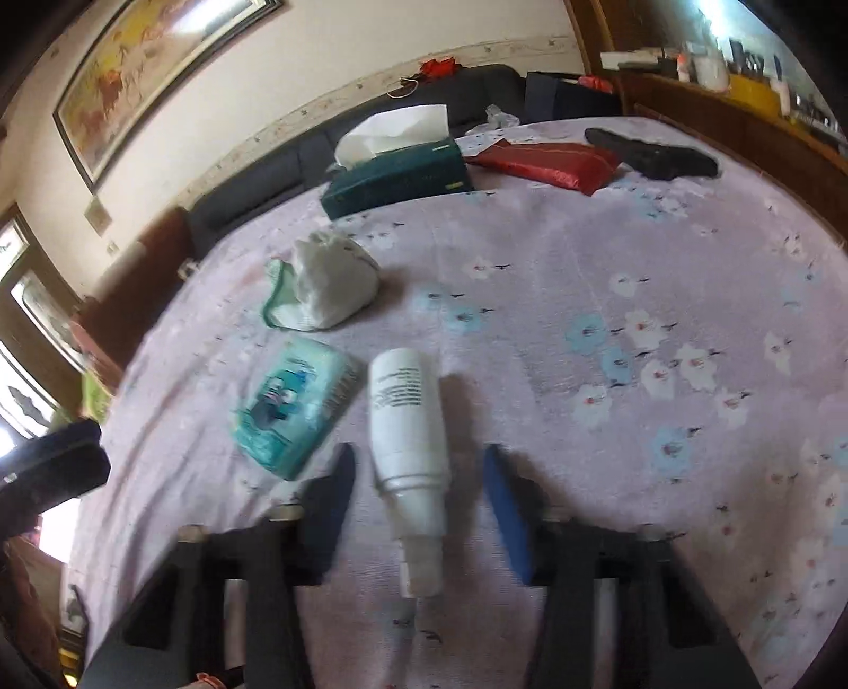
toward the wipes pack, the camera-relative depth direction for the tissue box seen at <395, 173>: closer
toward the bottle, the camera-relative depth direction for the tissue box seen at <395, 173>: closer
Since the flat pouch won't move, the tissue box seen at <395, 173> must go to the right in the image to meet it.
